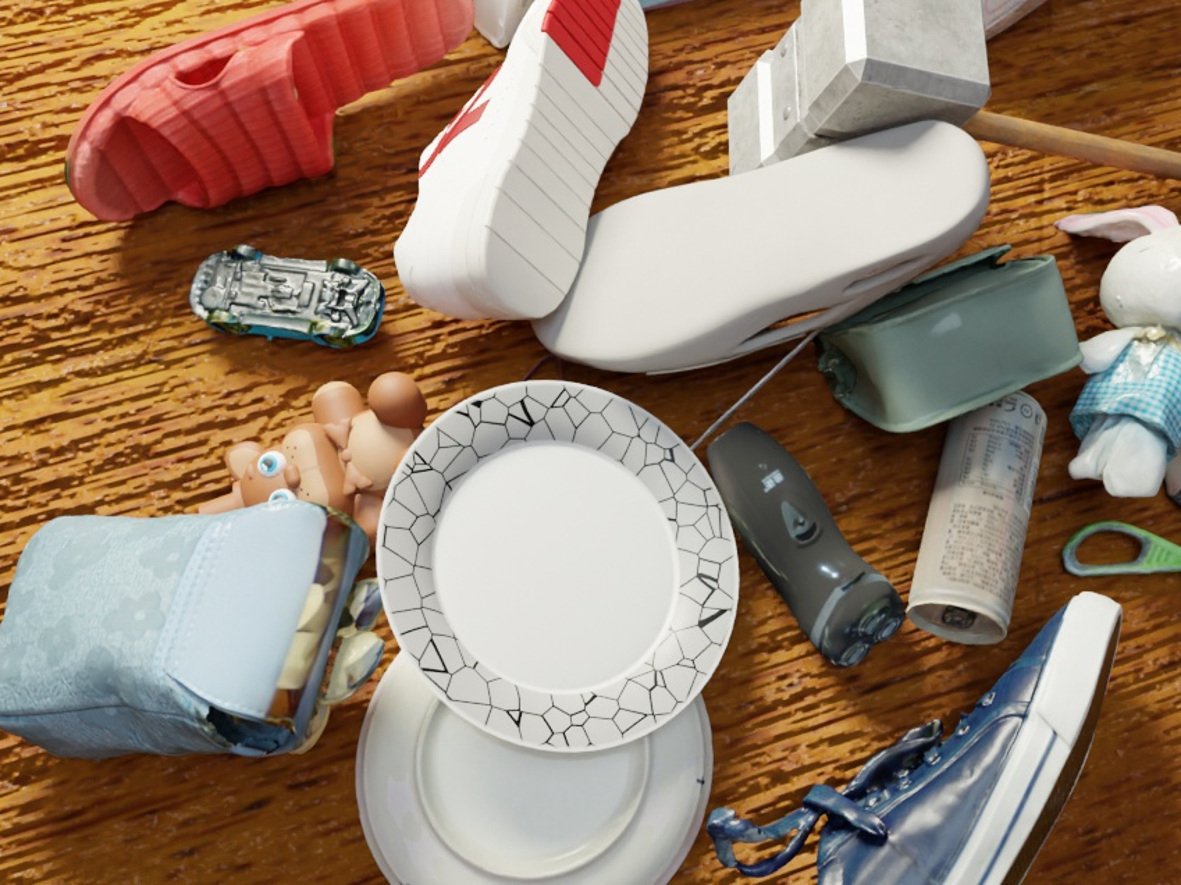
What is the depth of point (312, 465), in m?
0.635
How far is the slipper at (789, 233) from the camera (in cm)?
69.3
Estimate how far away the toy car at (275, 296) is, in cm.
71.1
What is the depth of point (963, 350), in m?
0.674
